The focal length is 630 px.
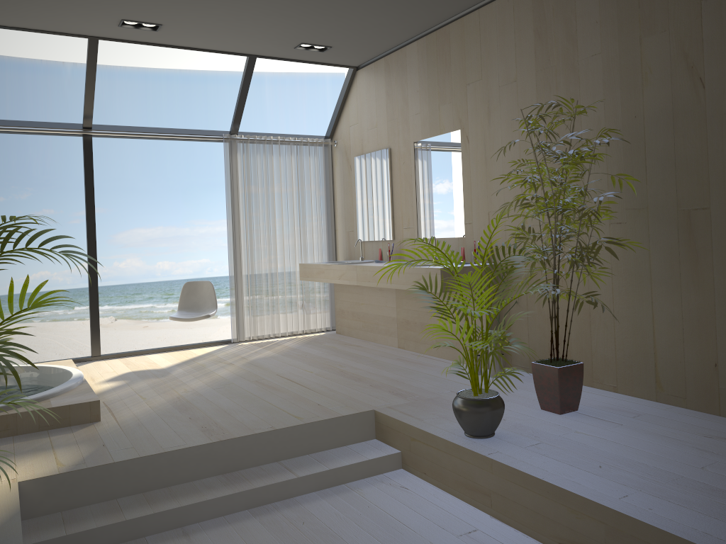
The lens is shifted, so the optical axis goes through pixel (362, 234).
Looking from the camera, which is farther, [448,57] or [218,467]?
[448,57]

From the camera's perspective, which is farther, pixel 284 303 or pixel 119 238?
pixel 119 238

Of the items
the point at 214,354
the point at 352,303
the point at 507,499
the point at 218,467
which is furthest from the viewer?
the point at 352,303

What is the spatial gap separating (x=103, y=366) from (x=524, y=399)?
3597 mm

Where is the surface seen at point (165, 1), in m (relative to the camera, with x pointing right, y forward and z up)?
(-1.41, 4.48, 1.66)

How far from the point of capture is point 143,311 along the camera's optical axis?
15.6m

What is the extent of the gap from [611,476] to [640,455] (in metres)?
0.31

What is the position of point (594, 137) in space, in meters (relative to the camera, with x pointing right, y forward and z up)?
(1.44, 3.90, 0.61)

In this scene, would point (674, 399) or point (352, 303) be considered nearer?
point (674, 399)

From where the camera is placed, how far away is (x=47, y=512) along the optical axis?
281 centimetres

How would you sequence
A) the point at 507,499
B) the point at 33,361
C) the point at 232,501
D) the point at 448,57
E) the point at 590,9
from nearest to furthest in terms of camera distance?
the point at 507,499
the point at 232,501
the point at 590,9
the point at 448,57
the point at 33,361

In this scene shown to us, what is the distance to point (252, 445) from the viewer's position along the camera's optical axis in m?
3.30

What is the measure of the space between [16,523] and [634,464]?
2.47 m

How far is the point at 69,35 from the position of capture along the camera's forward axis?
5.05 m

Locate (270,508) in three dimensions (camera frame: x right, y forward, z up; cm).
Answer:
(-44, 300, -131)

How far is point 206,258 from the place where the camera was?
16182 mm

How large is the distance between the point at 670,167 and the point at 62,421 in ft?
12.2

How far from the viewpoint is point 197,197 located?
635 inches

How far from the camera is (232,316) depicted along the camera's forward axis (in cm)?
625

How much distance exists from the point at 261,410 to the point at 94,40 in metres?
3.41

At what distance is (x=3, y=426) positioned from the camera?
3432 mm

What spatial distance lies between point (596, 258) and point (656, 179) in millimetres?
616

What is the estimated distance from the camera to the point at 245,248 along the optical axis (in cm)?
630
